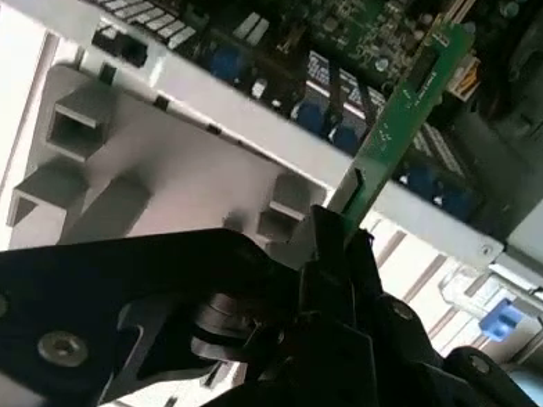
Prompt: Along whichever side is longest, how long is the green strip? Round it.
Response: I'd say 6 cm.

